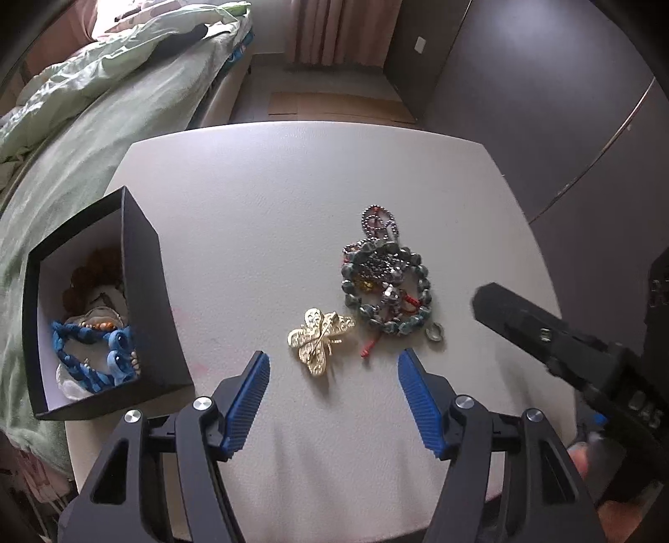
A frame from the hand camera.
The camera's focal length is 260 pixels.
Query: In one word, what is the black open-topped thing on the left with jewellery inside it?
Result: Box
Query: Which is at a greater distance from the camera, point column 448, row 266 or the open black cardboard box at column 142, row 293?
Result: point column 448, row 266
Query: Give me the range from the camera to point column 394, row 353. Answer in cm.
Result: 15.4
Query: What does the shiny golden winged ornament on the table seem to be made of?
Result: It seems to be made of gold-coloured metal.
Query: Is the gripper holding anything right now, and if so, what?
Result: No, nothing
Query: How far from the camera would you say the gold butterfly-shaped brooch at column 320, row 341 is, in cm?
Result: 14.8
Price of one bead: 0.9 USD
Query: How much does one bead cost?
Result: One bead costs 0.9 USD.
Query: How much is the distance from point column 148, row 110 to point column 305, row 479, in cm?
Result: 47.6
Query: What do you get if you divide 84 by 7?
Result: Twelve
